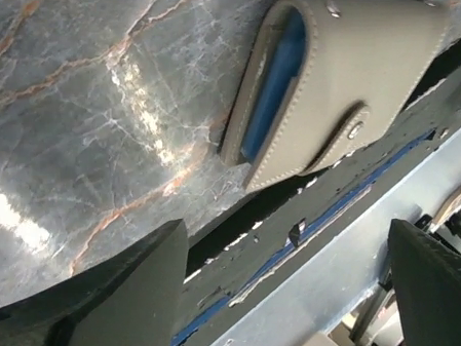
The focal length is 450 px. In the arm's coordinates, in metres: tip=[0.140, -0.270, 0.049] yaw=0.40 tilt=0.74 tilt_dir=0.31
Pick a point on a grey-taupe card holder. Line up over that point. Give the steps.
Grey-taupe card holder: at (344, 51)
Going straight down, the gripper lands at: (206, 146)
Error right in the picture ≈ 0.051 m
Error up in the picture ≈ 0.028 m
Picture right, in the arm's axes = (cos(yaw), sin(yaw)) = (cos(0.40), sin(0.40)) = (0.921, 0.389)
Picture up, in the arm's axes = (-sin(yaw), cos(yaw)) = (-0.389, 0.921)
Move = error right · picture right + error up · picture up = 0.051 · (0.921, 0.389) + 0.028 · (-0.389, 0.921) = (0.036, 0.046) m
New position = tip + move = (0.140, -0.270) + (0.036, 0.046) = (0.176, -0.224) m
Length of the move = √(0.036² + 0.046²) = 0.058 m
Lined up to begin with (within 0.02 m)? 0.058 ≥ 0.02, so no
